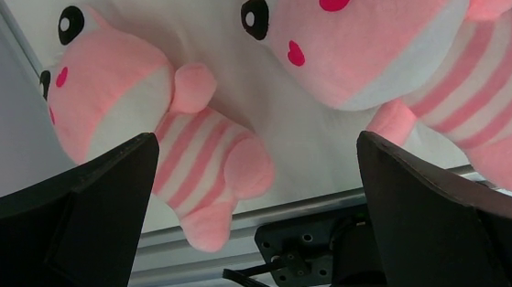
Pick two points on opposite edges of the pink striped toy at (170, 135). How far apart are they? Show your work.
Physical span ≈ 16.1 cm
Edge pixels: (61, 58), (255, 196)
Span in pixels = sqrt((255 - 61)^2 + (196 - 58)^2) = 238 px
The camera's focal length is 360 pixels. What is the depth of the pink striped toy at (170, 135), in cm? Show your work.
Distance = focal length * physical span / span in pixels = 360 * 16.1 / 238 = 24.4 cm
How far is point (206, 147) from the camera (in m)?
0.25
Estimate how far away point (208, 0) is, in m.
0.27
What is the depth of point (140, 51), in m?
0.24
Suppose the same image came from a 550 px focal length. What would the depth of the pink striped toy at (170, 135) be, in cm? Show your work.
Distance = focal length * physical span / span in pixels = 550 * 16.1 / 238 = 37.2 cm
